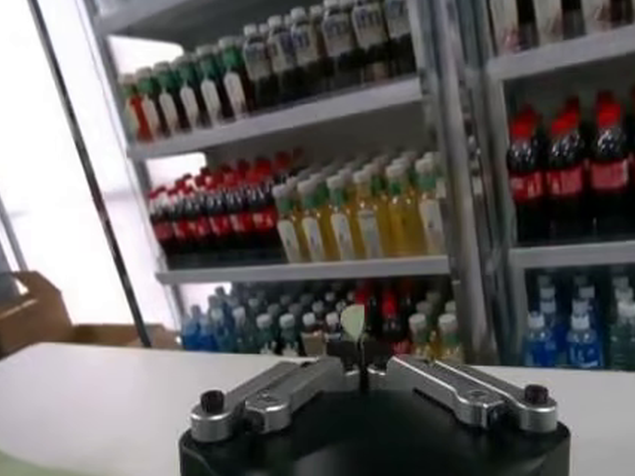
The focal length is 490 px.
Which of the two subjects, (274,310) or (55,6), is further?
(55,6)

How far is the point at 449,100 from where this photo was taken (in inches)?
32.01

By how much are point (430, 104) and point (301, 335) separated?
695 mm

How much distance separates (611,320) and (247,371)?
0.744 m

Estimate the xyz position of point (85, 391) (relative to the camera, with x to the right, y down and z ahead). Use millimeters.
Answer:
(-298, 198, 649)

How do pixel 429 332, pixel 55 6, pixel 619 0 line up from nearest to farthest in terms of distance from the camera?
pixel 619 0
pixel 429 332
pixel 55 6

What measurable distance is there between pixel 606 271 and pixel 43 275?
2.752m

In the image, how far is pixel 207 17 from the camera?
54.40 inches

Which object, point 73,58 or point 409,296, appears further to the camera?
point 73,58

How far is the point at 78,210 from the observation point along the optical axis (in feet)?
8.556

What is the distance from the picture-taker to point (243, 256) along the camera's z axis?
4.257ft

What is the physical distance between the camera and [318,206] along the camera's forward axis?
1.149 m

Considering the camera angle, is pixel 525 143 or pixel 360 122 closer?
pixel 525 143

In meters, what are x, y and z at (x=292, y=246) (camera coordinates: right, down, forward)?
(-0.059, 0.020, 1.194)

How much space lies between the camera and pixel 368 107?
3.231 ft

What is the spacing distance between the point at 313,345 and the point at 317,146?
1.901 ft

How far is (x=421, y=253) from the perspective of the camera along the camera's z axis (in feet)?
3.417

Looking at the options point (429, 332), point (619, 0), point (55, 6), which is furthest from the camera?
point (55, 6)

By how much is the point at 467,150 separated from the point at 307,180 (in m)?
0.439

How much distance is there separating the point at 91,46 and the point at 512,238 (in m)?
1.963

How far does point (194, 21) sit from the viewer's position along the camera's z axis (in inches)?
54.79

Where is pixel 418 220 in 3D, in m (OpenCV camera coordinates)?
(0.214, -0.036, 1.028)

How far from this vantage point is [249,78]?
3.828 ft
